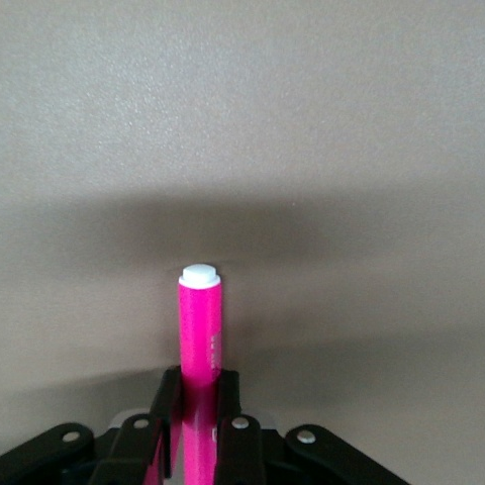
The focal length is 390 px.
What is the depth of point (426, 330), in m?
0.158
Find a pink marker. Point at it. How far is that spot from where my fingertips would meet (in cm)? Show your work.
Where the fingertips would meet: pixel (199, 394), depth ≈ 16.4 cm
Pink marker: pixel (199, 283), depth ≈ 13.4 cm
Ahead = object depth − fingertip depth = 13.4 − 16.4 = -3.0 cm
Right of the fingertips ≈ 0.2 cm
Down from the fingertips ≈ -5.0 cm
Distance = √(ahead² + right² + down²) = √((-3.0)² + 0.2² + (-5.0)²) = 5.8 cm
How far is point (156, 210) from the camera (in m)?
0.141
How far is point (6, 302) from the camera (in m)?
0.145
